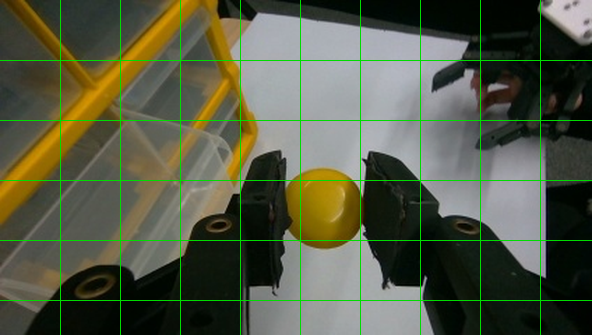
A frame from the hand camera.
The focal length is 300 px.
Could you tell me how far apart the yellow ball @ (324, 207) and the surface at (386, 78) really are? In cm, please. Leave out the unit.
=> 43.0
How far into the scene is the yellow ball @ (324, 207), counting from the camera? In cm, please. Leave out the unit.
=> 8.8
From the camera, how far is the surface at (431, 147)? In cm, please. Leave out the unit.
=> 39.7
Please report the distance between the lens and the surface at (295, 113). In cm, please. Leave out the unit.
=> 44.9
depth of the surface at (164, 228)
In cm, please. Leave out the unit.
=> 15.6
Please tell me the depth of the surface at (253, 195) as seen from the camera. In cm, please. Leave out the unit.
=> 7.5
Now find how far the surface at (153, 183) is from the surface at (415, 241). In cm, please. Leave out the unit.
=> 22.0
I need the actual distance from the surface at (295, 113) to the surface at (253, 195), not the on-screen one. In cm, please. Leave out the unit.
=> 38.3
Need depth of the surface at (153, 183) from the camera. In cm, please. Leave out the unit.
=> 24.1
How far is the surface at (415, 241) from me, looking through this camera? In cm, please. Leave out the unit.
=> 7.4
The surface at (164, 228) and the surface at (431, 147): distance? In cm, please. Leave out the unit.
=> 34.9
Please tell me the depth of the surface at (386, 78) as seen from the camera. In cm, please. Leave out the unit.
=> 46.9
